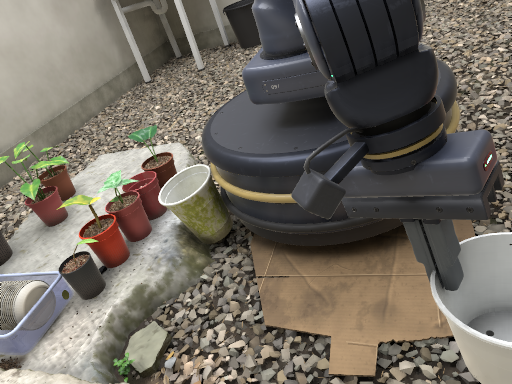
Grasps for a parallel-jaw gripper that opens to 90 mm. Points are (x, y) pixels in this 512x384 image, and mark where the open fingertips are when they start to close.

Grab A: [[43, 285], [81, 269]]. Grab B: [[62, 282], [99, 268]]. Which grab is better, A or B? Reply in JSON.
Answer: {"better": "B", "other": "finger_hits_object"}

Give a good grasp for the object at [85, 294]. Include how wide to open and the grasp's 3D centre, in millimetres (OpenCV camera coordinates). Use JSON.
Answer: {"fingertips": [[62, 285], [100, 260]], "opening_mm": 90, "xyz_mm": [-379, 175, 919]}

